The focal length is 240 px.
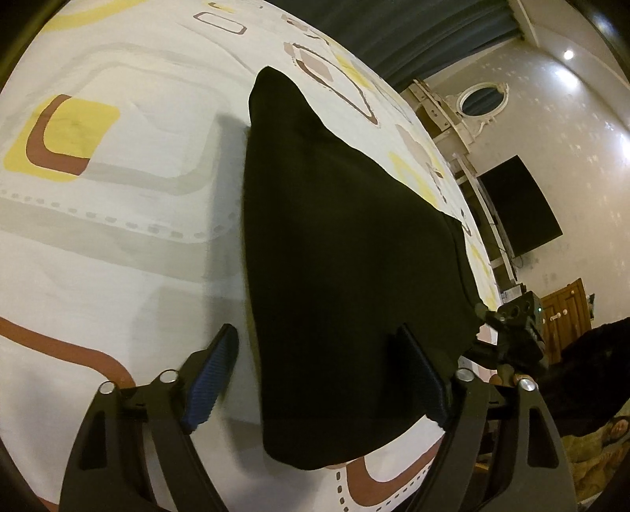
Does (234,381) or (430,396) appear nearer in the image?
(430,396)

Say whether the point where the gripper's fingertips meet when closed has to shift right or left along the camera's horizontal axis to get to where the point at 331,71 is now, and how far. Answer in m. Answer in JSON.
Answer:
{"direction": "right", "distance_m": 0.033}

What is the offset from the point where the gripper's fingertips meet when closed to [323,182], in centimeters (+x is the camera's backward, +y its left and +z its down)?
(-3.1, -0.4, -9.1)

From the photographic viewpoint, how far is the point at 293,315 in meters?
0.113

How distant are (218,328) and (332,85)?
0.482 m

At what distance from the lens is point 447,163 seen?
6.233 feet

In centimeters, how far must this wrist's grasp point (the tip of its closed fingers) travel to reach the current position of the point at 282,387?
4.0

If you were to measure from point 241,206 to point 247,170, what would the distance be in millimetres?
26

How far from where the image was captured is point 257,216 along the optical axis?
0.431 ft

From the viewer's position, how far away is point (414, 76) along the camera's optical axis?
2.141 m

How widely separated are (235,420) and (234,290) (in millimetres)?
65

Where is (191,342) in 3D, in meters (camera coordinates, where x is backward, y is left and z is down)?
(-0.094, 0.057, 0.036)

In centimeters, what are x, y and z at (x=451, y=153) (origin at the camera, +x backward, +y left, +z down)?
(-195.0, -131.9, -108.9)

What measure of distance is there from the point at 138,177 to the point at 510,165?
2.403 meters

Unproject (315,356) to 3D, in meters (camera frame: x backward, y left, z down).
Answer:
(-0.108, 0.001, 0.044)

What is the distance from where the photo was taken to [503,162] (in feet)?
5.466

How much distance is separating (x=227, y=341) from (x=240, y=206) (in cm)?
8.4

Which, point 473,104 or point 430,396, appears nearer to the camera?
point 430,396

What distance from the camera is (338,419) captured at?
100 mm

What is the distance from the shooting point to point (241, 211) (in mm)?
141

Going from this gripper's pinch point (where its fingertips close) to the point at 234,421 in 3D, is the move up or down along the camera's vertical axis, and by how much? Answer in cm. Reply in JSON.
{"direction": "down", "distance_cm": 3.8}

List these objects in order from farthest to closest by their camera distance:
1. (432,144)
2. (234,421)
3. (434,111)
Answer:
(434,111) > (432,144) > (234,421)

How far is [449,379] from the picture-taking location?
7.0 centimetres

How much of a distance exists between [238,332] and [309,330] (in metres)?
0.035

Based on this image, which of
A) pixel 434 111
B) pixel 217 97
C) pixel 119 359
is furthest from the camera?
pixel 434 111

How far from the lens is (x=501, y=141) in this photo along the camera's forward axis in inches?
66.10

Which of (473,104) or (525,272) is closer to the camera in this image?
(525,272)
